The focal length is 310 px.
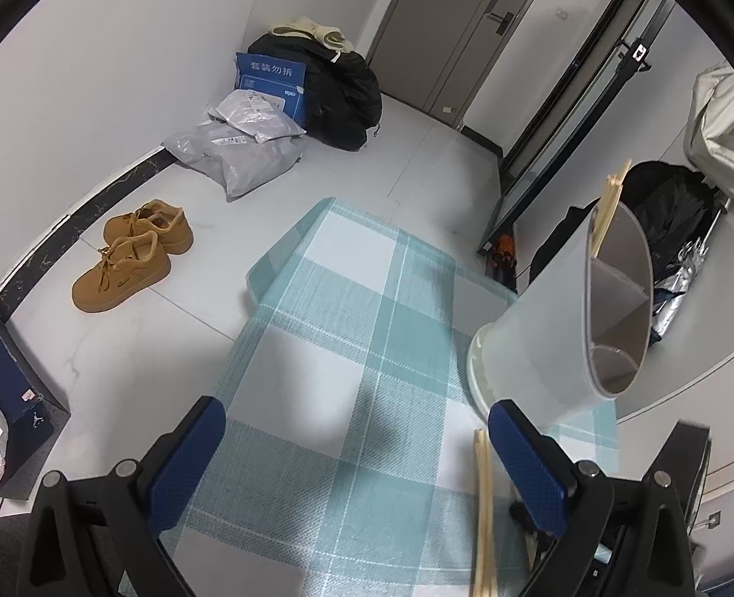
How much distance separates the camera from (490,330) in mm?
248

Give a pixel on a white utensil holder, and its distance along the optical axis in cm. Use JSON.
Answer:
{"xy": [553, 344], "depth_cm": 16.7}

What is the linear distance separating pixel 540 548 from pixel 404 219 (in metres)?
1.065

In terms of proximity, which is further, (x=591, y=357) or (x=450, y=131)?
(x=450, y=131)

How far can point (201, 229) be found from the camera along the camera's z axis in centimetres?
74.9

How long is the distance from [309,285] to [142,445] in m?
0.497

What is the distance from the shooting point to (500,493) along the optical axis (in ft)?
0.636

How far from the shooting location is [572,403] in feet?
0.549

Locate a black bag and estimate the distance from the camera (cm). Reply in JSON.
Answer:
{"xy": [344, 100], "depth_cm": 102.0}

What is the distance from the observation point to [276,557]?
124 mm

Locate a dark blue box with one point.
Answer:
[8,375]

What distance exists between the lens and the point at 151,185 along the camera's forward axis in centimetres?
76.8

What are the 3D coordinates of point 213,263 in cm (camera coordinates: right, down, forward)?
(-37.8, -9.0, 70.8)

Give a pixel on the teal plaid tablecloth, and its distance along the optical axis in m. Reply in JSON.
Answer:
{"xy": [333, 333], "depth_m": 0.226}

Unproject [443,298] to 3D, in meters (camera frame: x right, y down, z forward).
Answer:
(0.074, -0.001, 0.295)

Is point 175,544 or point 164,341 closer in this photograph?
point 175,544

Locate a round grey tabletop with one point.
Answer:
(700, 344)

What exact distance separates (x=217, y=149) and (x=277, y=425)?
0.907 metres

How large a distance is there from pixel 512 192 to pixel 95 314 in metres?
1.653

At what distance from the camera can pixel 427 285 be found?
11.71 inches

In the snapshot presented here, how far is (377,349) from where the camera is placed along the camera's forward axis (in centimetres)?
23.3
